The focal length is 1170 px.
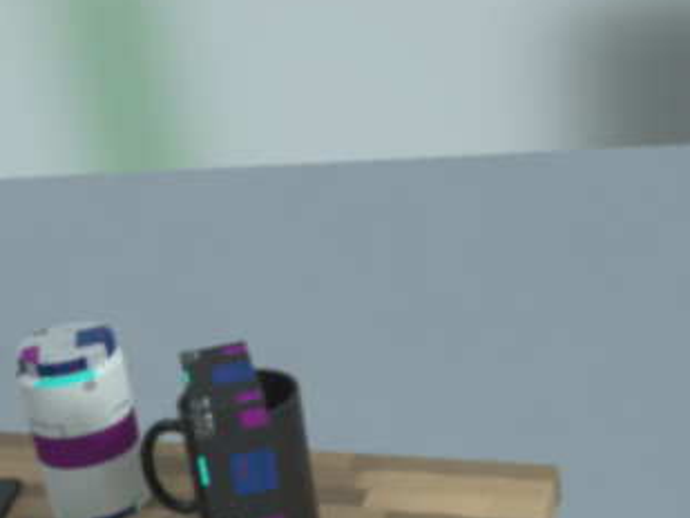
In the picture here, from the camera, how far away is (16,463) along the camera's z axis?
99.6 cm

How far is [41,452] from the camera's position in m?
0.860

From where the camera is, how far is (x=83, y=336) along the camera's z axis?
0.864 m

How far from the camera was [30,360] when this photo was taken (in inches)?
32.80

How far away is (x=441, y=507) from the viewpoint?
84.8 centimetres

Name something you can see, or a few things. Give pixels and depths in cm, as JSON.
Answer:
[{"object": "box", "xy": [244, 507], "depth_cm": 65.3}, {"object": "jar", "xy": [83, 425], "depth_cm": 84.1}]

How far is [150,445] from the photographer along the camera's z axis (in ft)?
2.684

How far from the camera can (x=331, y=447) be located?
280.6 cm
